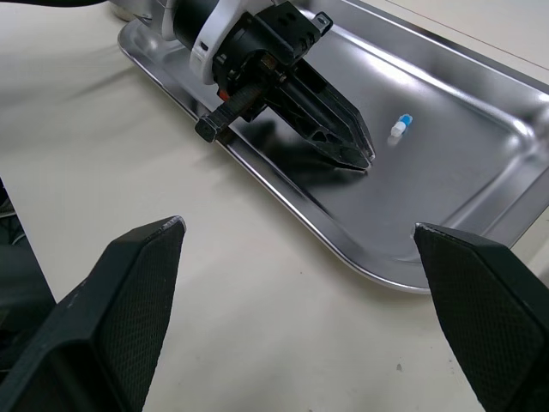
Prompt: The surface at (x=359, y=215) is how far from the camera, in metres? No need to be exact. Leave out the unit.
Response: 0.19

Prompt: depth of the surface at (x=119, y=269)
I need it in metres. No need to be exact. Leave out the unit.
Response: 0.07

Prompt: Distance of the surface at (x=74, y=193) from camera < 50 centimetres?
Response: Yep.

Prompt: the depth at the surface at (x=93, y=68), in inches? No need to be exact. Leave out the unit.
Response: 11

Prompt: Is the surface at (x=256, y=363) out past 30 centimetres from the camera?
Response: Nope.

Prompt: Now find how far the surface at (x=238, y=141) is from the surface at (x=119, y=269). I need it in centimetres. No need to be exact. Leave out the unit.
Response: 14

